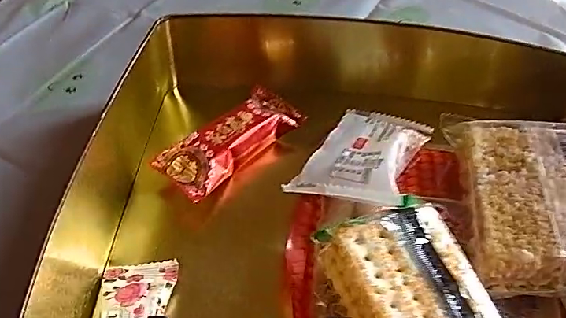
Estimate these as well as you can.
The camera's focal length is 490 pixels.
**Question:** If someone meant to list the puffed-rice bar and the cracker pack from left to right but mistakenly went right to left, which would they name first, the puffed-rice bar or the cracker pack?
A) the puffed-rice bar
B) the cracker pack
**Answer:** A

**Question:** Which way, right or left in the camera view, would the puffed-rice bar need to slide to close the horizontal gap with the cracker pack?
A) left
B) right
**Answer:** A

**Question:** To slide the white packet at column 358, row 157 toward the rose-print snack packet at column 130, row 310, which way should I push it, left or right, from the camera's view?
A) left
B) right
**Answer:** A

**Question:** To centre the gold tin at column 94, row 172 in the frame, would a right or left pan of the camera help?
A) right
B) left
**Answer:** B

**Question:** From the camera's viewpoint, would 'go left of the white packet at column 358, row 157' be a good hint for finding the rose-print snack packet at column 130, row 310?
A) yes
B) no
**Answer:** A

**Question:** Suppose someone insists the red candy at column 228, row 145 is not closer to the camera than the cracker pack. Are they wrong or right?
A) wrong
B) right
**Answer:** B

